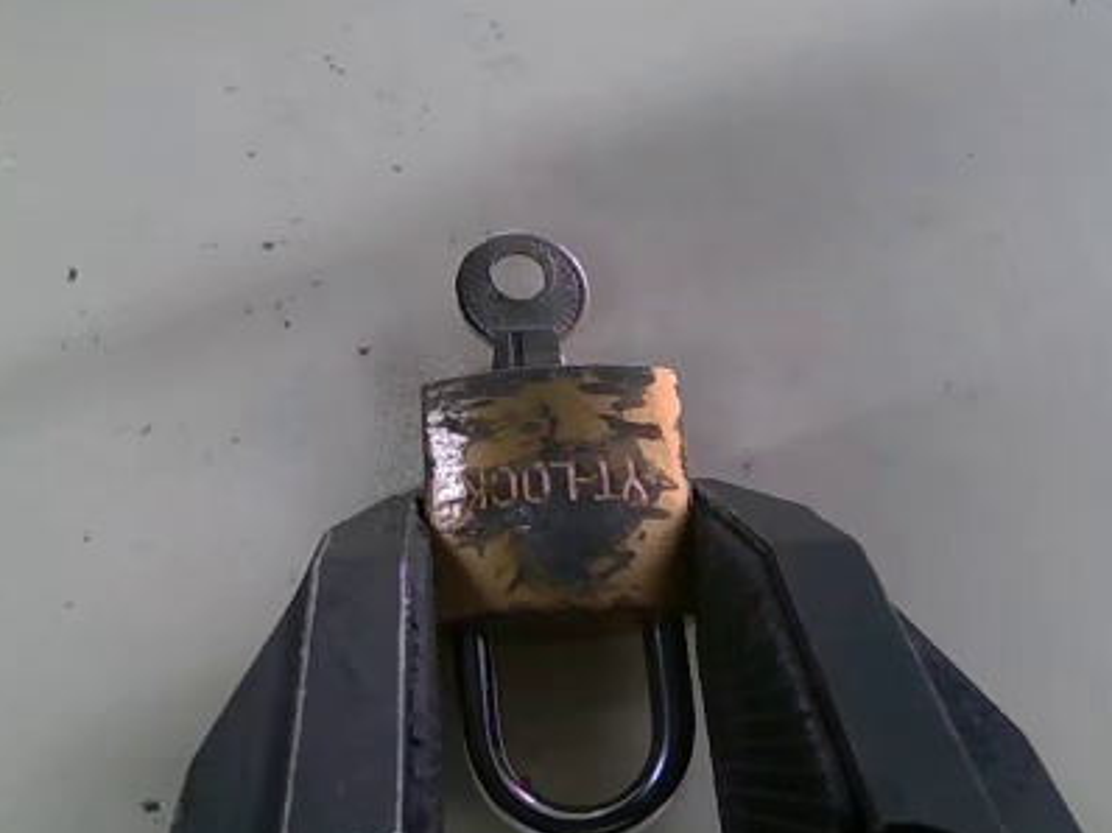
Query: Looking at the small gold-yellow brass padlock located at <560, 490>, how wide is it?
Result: 2.2 centimetres.
